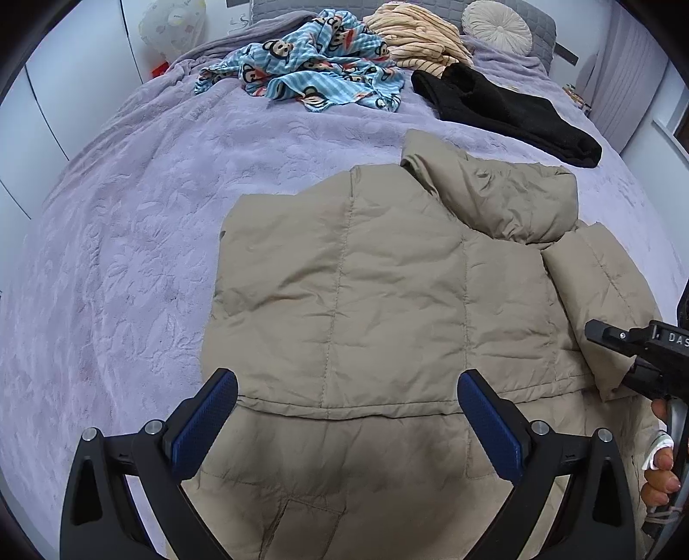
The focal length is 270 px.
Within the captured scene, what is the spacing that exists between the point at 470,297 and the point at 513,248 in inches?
3.29

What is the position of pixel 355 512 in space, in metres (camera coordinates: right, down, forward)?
(0.005, 0.142, 0.132)

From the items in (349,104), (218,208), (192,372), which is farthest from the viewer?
(349,104)

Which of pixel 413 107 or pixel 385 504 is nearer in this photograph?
pixel 385 504

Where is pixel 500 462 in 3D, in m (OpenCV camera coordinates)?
(0.049, 0.054, 0.063)

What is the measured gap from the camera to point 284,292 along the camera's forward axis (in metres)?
0.182

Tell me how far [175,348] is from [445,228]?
0.257m

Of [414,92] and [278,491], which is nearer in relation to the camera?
[278,491]

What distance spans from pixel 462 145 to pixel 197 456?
44.7 centimetres

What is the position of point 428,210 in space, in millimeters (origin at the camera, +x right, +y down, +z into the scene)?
(76, -78, 231)

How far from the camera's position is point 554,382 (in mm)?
172

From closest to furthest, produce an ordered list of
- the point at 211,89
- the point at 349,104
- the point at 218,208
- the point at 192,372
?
the point at 192,372 < the point at 218,208 < the point at 349,104 < the point at 211,89

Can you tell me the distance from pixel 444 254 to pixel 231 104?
49.1 centimetres

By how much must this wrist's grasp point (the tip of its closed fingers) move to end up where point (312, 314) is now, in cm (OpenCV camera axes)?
(-2.3, -2.2, 4.8)

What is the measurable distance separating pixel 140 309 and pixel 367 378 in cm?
22.2

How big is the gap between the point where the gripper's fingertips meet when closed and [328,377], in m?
0.037

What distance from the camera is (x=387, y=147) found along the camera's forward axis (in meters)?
0.324

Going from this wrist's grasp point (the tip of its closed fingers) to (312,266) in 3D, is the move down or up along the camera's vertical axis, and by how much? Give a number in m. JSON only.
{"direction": "up", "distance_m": 0.056}

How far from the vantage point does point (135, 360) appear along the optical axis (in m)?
0.182

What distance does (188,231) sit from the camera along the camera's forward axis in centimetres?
25.1

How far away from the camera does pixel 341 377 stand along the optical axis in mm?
162

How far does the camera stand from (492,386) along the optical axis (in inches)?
6.58

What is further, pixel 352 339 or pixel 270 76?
pixel 270 76

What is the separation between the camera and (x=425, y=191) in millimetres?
238

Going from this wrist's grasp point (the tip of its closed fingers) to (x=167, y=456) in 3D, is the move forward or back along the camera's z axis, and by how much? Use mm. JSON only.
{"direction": "back", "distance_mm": 77}

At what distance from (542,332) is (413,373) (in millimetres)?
132

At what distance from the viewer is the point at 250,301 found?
18.5cm
